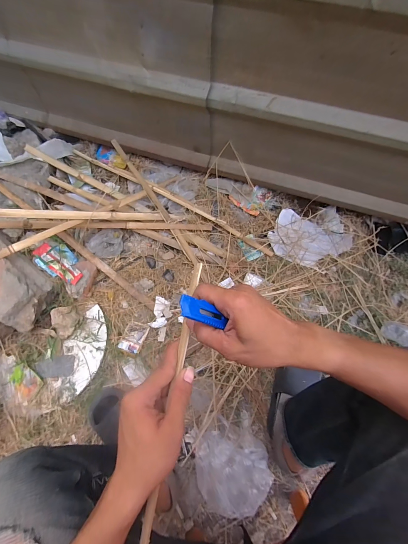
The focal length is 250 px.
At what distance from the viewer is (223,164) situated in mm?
927

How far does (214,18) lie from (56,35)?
0.526 meters

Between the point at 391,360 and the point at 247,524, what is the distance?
2.179 feet

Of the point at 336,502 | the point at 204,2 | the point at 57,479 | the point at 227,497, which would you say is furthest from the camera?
the point at 227,497

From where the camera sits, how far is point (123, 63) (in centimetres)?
74.0

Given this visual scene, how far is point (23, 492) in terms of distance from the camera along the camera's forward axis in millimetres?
279

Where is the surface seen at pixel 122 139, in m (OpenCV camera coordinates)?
(-0.332, -0.540, 1.000)

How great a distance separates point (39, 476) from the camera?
298 millimetres

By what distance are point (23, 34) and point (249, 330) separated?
1.165 metres

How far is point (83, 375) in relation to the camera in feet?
2.475

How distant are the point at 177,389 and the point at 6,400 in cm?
74.0

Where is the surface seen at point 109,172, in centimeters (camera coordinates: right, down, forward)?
(-39.5, -41.5, 102.4)

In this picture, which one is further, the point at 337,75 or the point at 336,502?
the point at 337,75

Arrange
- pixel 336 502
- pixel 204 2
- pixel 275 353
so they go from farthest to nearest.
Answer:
pixel 204 2 → pixel 336 502 → pixel 275 353

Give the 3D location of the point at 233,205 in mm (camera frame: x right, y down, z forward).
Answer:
(114, -262, 979)

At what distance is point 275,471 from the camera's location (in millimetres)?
681

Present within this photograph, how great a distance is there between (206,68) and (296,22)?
0.768ft

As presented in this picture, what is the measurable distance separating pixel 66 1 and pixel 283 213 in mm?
899

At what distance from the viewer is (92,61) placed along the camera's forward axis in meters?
0.779

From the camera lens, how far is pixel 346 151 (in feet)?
2.664

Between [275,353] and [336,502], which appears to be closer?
[275,353]

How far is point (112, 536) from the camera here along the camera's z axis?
23.3 cm

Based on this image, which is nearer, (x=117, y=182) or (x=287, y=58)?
(x=287, y=58)
